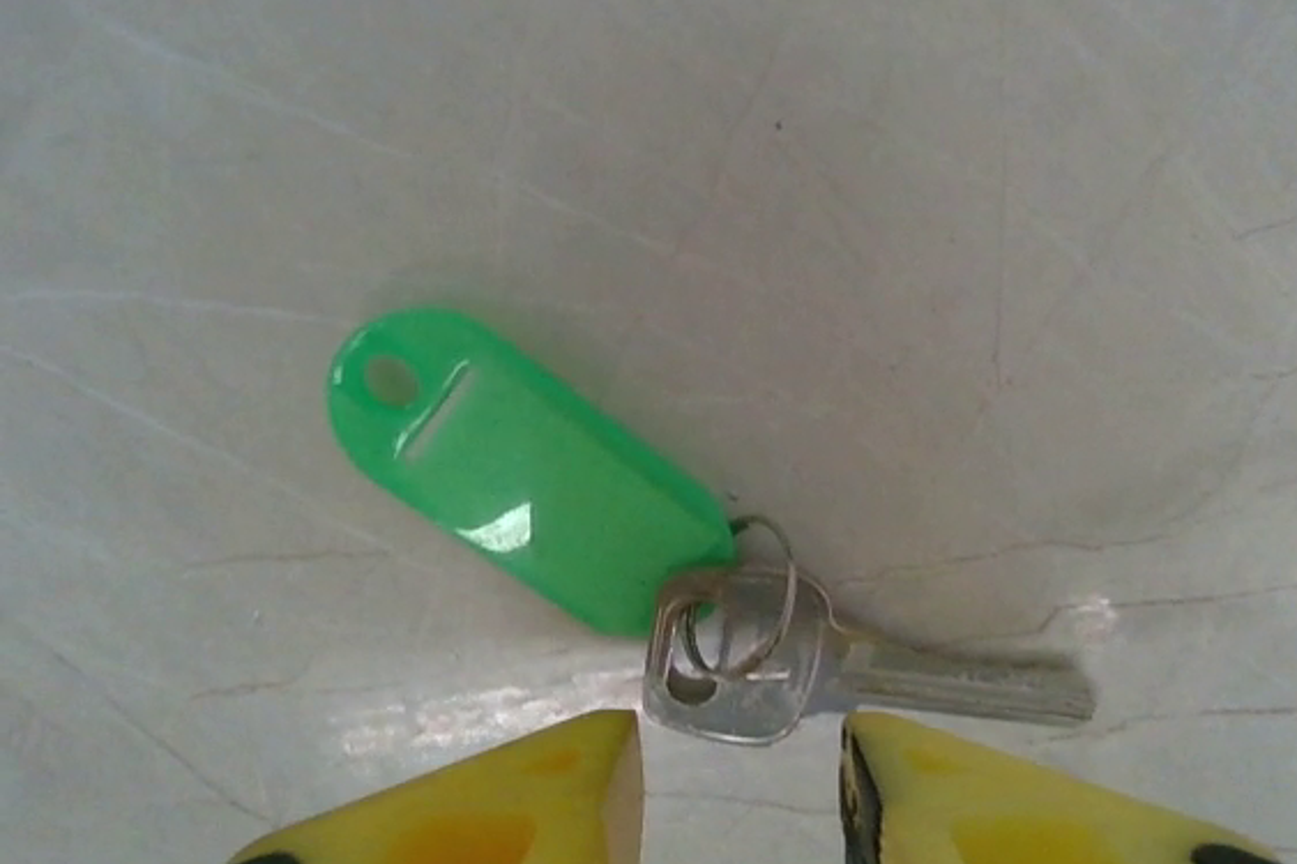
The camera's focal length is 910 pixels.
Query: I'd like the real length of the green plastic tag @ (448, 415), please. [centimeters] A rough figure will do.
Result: Around 4 centimeters long.
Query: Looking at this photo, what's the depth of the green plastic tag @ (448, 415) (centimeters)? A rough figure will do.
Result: Depth: 9 centimeters.
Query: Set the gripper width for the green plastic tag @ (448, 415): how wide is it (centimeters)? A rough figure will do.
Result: Around 2 centimeters across.
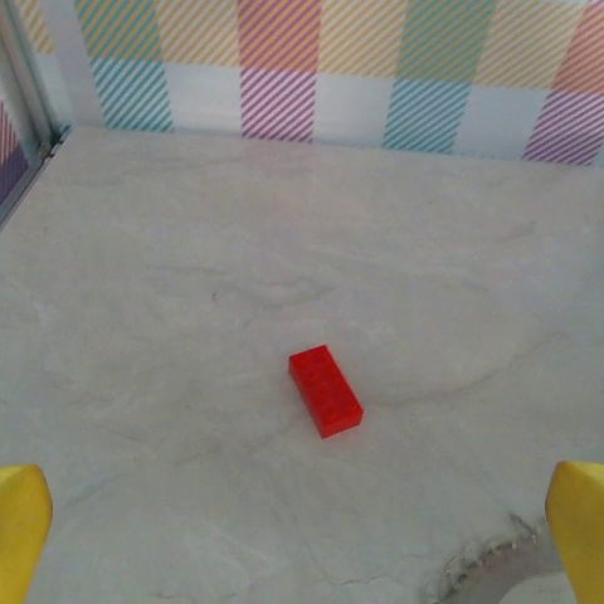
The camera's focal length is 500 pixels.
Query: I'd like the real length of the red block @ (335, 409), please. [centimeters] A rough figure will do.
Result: Around 6 centimeters long.
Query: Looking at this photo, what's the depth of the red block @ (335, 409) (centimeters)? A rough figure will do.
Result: Depth: 35 centimeters.
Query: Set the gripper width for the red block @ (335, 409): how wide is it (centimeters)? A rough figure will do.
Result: Around 3 centimeters across.
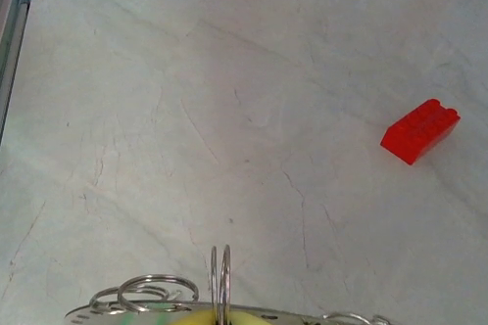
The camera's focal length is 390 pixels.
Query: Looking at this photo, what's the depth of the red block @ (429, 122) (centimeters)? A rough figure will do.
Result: Depth: 32 centimeters.
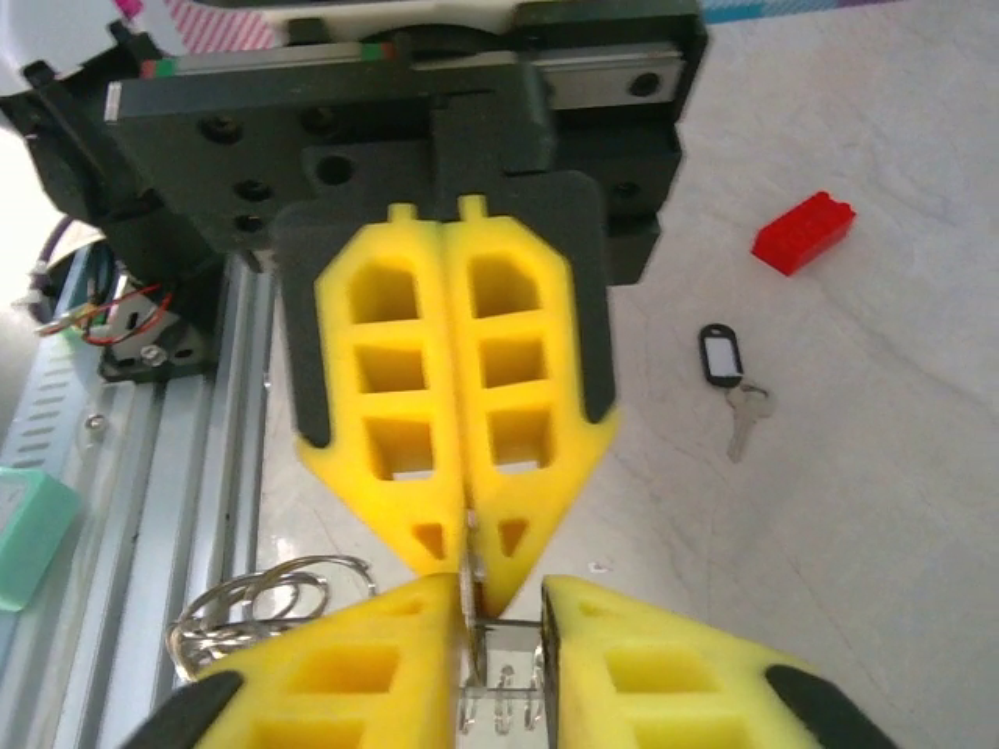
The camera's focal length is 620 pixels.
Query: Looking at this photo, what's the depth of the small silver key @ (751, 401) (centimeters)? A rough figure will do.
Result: Depth: 34 centimeters.
